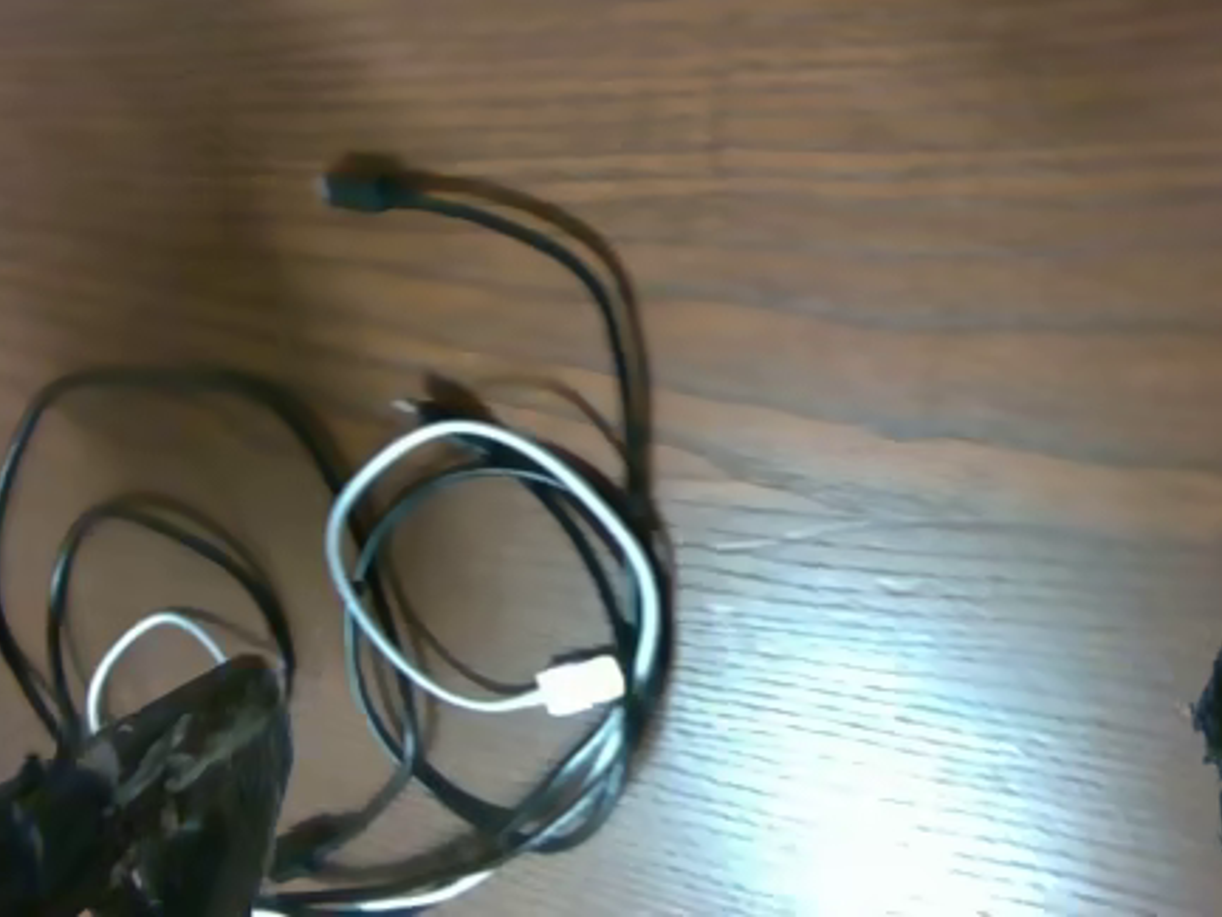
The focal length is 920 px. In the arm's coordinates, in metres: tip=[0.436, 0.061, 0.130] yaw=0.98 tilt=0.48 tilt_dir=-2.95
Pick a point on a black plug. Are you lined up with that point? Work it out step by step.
Black plug: pixel (357, 184)
Spot straight below the gripper: (919, 500)
Gap right in the image ≈ -0.164 m
Gap up in the image ≈ 0.083 m
Image right, in the arm's axes = (cos(yaw), sin(yaw)) = (cos(0.98), sin(0.98)) = (0.557, 0.830)
Image up, in the arm's axes = (-sin(yaw), cos(yaw)) = (-0.830, 0.557)
Move = gap right * image right + gap up * image up = -0.164 * (0.557, 0.830) + 0.083 * (-0.830, 0.557) = (-0.160, -0.090) m
Goal = tip + move = (0.436, 0.061) + (-0.160, -0.090) = (0.276, -0.029) m
Length of the move = sqrt((-0.160)^2 + (-0.090)^2) = 0.184 m
Lined up (within 0.02 m)? 0.184 >= 0.02, so no
